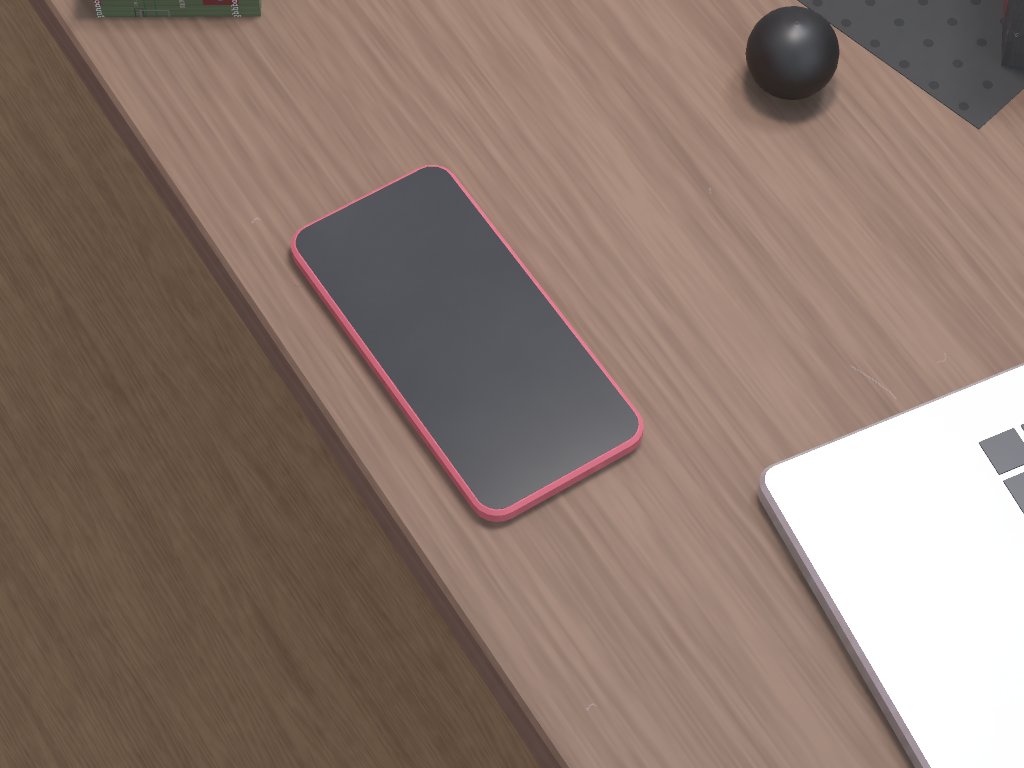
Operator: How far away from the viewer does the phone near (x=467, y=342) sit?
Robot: 1.06m
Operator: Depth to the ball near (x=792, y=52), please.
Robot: 1.10m
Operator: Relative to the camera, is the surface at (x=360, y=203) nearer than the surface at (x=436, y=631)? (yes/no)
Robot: Yes
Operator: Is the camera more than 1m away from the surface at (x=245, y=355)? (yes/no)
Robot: Yes
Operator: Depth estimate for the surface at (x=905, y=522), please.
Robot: 1.01m
